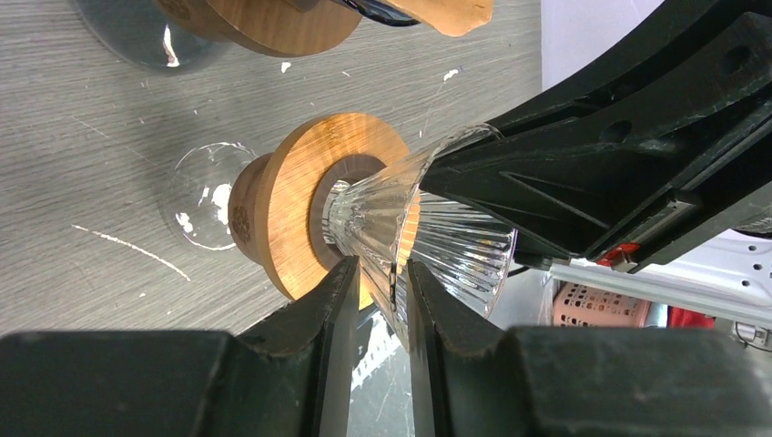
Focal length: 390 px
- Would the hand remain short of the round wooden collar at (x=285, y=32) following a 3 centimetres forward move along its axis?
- yep
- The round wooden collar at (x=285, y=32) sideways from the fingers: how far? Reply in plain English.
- The arm's lateral step to align the jaws with the round wooden collar at (x=285, y=32) is 4 centimetres left.
